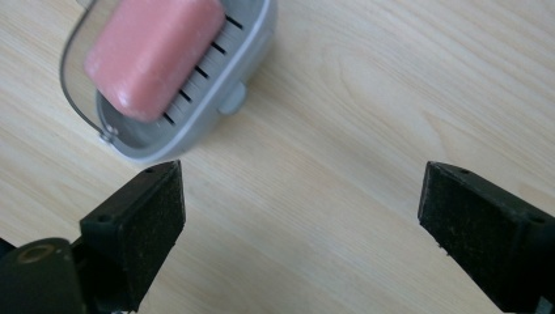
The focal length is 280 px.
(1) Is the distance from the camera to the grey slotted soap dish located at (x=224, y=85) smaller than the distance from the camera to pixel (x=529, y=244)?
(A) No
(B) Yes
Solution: A
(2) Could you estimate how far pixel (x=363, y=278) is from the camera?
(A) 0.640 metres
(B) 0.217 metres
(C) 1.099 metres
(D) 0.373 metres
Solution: B
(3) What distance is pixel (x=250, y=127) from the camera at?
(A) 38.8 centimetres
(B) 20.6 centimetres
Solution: B
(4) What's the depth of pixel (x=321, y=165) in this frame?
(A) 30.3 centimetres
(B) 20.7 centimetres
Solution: B
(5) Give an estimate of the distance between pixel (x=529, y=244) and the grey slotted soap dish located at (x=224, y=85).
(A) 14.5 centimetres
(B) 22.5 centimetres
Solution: A
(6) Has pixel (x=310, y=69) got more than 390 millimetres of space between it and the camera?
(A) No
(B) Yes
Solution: A
